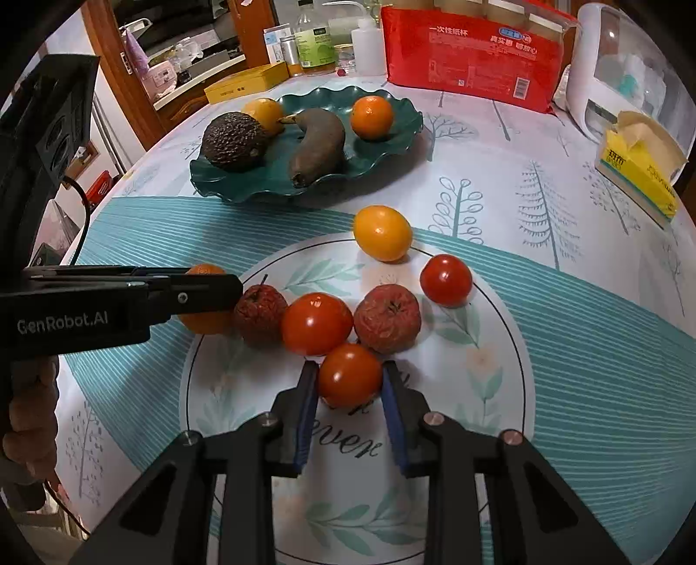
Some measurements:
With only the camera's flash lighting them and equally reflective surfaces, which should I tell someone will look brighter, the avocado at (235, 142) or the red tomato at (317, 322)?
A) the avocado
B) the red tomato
B
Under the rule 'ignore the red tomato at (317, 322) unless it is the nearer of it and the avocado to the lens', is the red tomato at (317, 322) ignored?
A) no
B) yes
A
